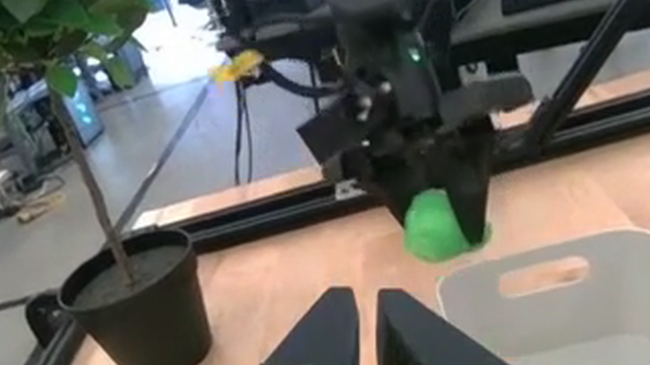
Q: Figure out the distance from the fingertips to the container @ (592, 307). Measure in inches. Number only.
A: 14.8
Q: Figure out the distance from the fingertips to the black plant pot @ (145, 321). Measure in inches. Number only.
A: 17.3
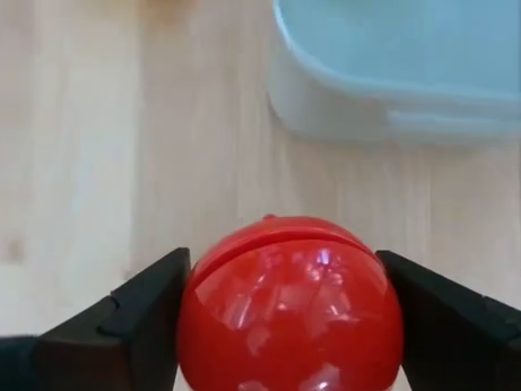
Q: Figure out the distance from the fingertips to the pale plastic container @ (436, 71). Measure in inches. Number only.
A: 5.3
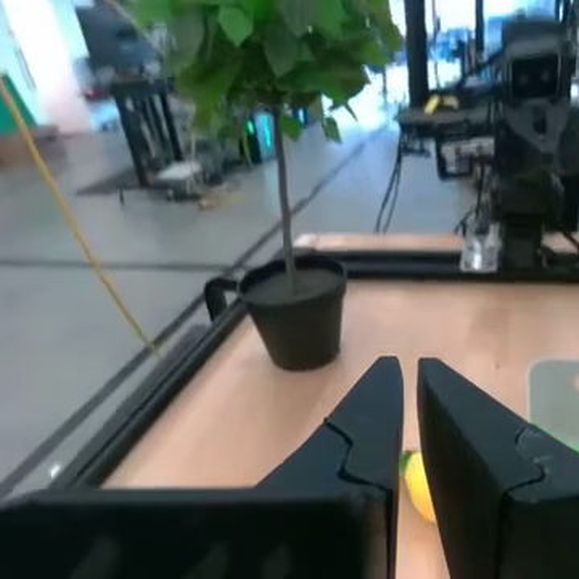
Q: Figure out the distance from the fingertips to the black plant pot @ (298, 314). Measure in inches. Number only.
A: 16.7
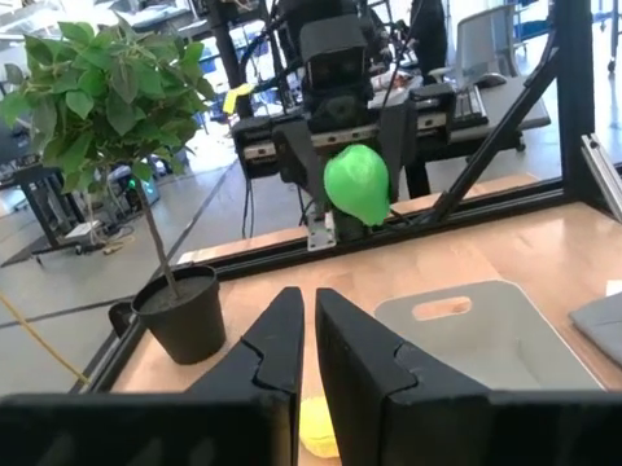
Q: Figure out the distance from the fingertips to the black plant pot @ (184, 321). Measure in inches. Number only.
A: 17.3
